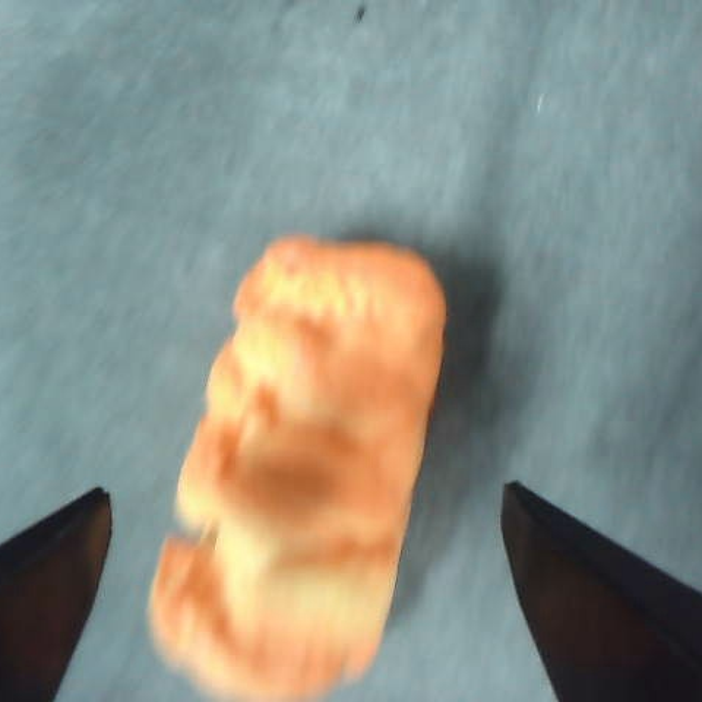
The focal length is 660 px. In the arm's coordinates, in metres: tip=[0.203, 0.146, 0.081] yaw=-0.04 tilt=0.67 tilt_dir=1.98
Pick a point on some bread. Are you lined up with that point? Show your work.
Bread: pixel (269, 607)
Where the gripper would land if lowered vertically: (343, 506)
Offset right in the picture ≈ -0.016 m
Offset up in the picture ≈ -0.022 m
Picture right, in the arm's axes = (cos(yaw), sin(yaw)) = (cos(-0.04), sin(-0.04)) = (0.999, -0.040)
Picture up, in the arm's axes = (-sin(yaw), cos(yaw)) = (0.040, 0.999)
Move = offset right * picture right + offset up * picture up = -0.016 * (0.999, -0.040) + (-0.022) * (0.040, 0.999) = (-0.017, -0.021) m
Target = tip + move = (0.203, 0.146) + (-0.017, -0.021) = (0.186, 0.125) m
Length of the move = sqrt((-0.017)^2 + (-0.021)^2) = 0.027 m
Lined up (within 0.02 m)? 0.027 >= 0.02, so no
